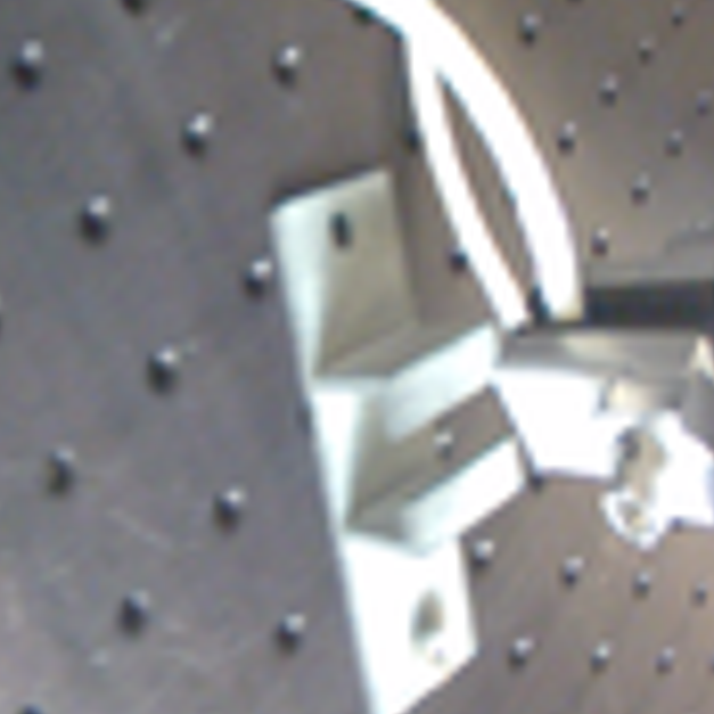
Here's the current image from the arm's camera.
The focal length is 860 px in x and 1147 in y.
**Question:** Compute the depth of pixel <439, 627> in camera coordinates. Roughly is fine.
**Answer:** 19 centimeters

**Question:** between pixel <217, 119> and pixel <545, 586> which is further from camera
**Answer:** pixel <545, 586>

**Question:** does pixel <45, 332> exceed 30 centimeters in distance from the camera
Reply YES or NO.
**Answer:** NO

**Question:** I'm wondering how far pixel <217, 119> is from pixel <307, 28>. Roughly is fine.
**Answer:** 3 centimeters

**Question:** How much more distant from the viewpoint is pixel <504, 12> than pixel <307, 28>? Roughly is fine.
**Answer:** 4 centimeters

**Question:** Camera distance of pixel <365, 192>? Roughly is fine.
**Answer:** 18 centimeters

